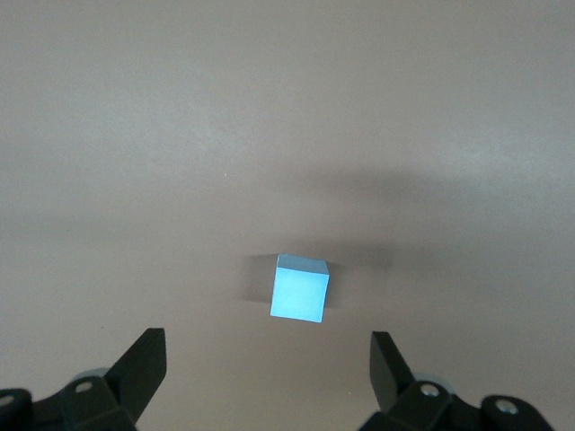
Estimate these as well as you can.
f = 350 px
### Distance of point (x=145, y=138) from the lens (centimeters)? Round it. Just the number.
43

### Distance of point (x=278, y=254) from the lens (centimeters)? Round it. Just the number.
46

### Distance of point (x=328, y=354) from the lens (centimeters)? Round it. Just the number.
48

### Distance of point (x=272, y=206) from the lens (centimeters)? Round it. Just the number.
44

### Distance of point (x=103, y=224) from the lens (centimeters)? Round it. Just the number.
45

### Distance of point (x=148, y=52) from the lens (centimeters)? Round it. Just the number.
41

